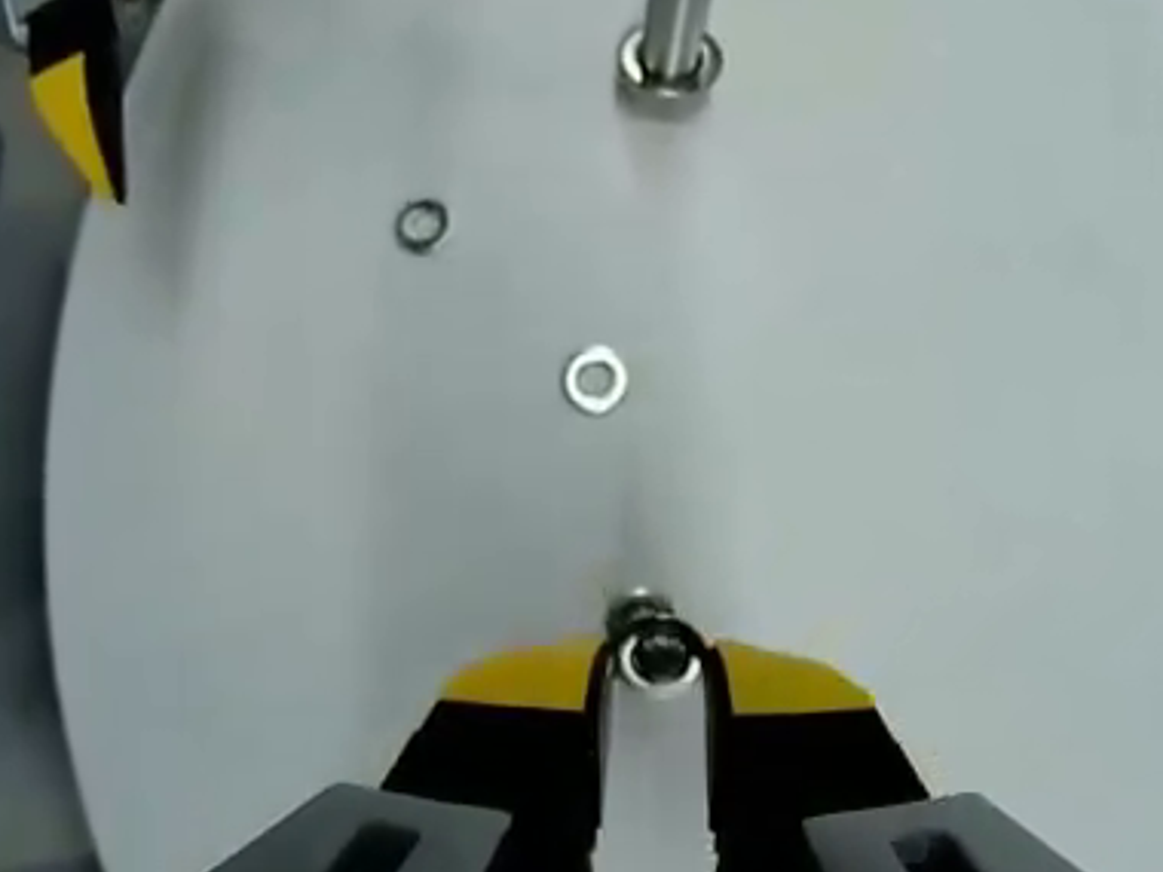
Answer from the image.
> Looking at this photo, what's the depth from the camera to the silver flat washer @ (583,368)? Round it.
19 cm.
